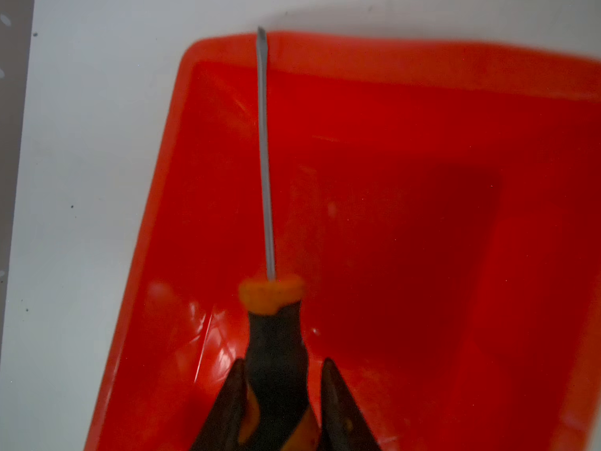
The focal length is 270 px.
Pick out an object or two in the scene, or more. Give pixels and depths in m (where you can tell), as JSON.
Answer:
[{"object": "bin", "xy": [438, 64], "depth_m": 0.072}, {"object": "screwdriver", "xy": [274, 314]}]

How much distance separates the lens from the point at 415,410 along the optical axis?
0.400 ft

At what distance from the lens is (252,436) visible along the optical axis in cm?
6.4

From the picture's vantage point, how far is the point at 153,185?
3.62 inches

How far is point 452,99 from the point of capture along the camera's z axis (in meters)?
0.076

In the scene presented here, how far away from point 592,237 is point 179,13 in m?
0.226

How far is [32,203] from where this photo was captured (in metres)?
0.200

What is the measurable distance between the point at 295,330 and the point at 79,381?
19.6 cm

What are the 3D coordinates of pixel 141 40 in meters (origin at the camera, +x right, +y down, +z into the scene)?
(-0.113, -0.122, 0.177)

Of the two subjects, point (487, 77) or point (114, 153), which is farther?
point (114, 153)

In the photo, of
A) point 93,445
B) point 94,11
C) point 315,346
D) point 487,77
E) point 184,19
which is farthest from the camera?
point 94,11

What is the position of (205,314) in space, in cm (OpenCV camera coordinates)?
(-5.1, 4.4, 14.0)

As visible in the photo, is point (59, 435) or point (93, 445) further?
point (59, 435)

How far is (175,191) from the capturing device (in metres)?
0.097

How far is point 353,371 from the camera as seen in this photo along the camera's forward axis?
5.10 inches

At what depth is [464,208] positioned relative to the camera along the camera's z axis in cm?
12.0

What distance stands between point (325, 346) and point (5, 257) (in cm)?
33.4

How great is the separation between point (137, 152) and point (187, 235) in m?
0.103
